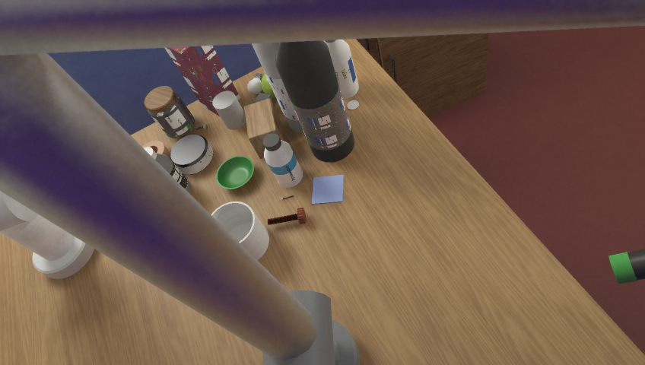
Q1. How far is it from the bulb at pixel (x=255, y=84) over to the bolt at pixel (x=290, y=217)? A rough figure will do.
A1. ~354mm

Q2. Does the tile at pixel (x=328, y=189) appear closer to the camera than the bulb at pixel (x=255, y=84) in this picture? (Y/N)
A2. Y

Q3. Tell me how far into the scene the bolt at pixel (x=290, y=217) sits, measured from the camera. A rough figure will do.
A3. ~844mm

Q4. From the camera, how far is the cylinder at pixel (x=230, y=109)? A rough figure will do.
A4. ~975mm

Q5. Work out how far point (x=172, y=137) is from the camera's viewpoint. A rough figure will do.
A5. ~1044mm

